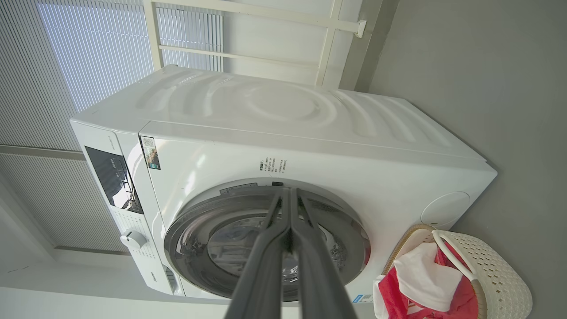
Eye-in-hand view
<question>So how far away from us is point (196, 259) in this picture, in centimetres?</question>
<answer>around 51.5 cm</answer>
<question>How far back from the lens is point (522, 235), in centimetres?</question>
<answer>around 37.4 cm</answer>
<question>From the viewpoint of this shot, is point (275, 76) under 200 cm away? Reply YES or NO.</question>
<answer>YES</answer>
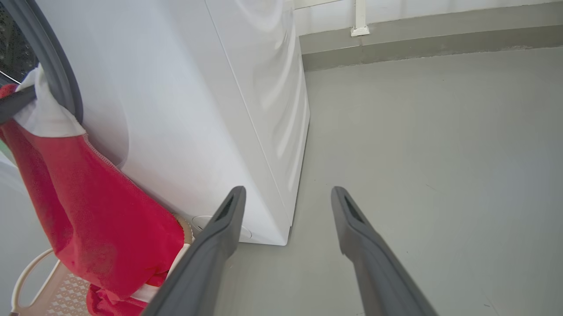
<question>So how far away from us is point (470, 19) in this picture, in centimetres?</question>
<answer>around 76.1 cm</answer>
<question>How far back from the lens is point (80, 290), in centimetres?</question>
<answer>around 37.9 cm</answer>
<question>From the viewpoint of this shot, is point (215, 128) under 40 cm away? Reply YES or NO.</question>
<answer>YES</answer>
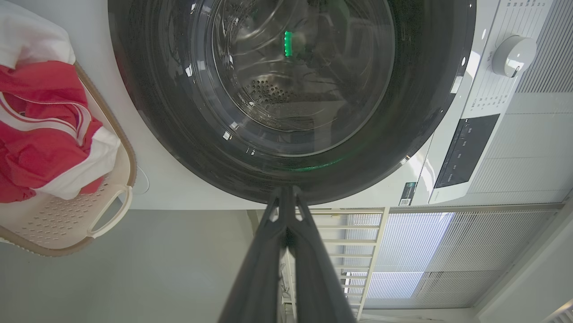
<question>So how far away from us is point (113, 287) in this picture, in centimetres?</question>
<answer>around 49.1 cm</answer>
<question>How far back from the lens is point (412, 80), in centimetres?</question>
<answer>around 29.4 cm</answer>
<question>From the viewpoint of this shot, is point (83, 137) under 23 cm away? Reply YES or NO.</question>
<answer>NO</answer>
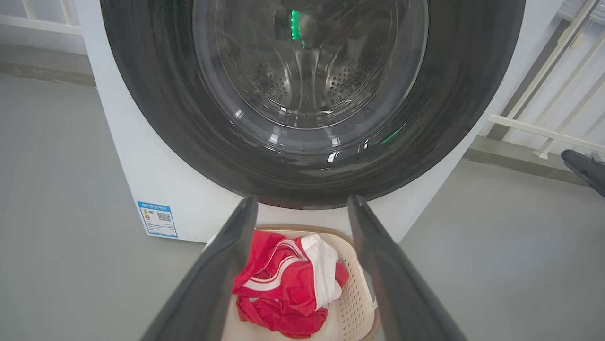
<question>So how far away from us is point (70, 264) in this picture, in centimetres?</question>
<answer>around 46.9 cm</answer>
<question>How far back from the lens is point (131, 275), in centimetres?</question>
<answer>around 47.9 cm</answer>
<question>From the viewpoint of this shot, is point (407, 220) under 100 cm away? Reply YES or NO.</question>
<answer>YES</answer>
